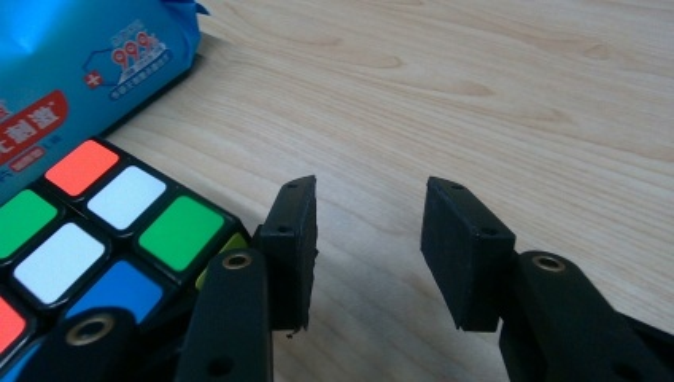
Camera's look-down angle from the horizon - 56°
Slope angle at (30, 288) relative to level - 3°
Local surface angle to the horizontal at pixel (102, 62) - 85°
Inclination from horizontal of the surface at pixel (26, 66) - 63°
